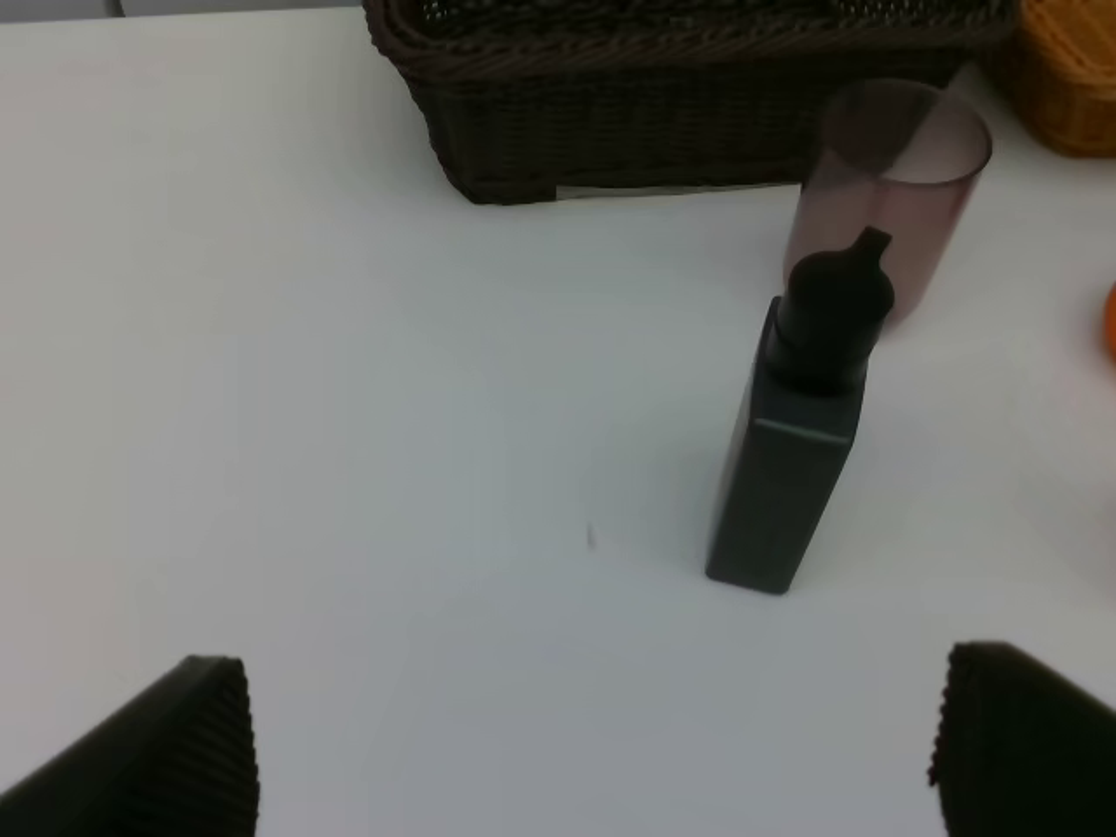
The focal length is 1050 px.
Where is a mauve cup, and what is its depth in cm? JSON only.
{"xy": [904, 156], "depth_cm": 46.4}
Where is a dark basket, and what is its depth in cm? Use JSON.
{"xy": [544, 96], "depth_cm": 46.9}
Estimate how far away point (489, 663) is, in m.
0.388
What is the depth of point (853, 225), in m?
0.441
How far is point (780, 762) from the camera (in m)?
0.371
